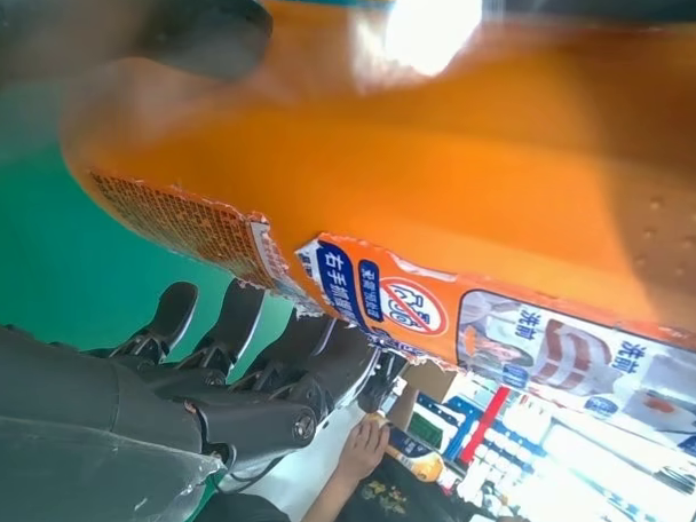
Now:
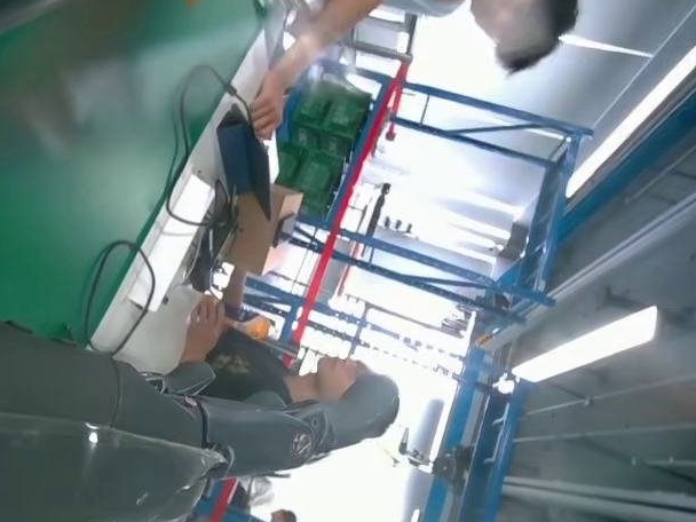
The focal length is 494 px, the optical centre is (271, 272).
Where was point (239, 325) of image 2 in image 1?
[405, 460]
